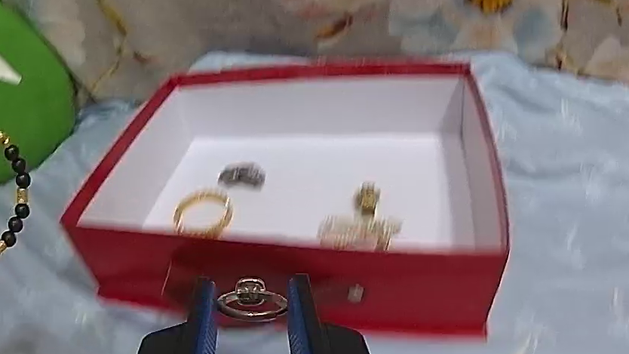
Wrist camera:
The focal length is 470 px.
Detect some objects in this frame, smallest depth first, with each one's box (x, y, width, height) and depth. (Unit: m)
- gold hair clip: [318, 183, 84, 68]; 0.395 m
- small gold earring: [354, 183, 26, 37]; 0.416 m
- red box: [62, 63, 447, 274]; 0.516 m

